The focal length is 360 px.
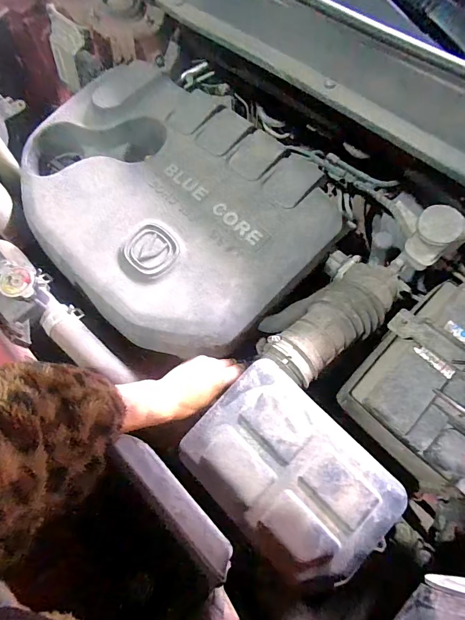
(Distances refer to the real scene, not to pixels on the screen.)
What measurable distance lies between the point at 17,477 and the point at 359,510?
33.9 centimetres

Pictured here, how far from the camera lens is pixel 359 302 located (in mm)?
486

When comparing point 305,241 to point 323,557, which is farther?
point 305,241

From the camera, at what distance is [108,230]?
1.840 feet

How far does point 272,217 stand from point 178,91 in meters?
0.30

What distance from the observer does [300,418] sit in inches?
16.80

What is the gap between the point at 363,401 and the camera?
478mm

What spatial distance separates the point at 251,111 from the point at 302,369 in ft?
2.28

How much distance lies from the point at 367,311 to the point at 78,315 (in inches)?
16.39

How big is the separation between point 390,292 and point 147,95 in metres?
0.52

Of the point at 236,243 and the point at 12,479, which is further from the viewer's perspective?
the point at 236,243

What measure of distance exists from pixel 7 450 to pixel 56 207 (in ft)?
1.48

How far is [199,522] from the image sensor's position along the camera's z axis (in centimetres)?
34.7

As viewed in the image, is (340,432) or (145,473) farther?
(340,432)

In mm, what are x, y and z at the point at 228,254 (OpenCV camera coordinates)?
(-6, -78, 516)

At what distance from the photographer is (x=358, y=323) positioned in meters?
0.49

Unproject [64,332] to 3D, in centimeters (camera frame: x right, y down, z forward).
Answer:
(-23.3, 3.1, 50.7)

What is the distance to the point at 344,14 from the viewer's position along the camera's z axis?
46.8cm

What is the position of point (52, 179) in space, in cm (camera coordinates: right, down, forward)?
(-29.4, -21.3, 59.4)

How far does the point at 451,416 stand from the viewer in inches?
17.91

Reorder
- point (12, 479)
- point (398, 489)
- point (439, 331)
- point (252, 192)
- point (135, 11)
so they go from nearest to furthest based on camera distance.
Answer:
point (12, 479), point (398, 489), point (439, 331), point (252, 192), point (135, 11)

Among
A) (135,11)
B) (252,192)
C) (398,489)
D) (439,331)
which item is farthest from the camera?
(135,11)

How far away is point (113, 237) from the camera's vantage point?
55.4 cm
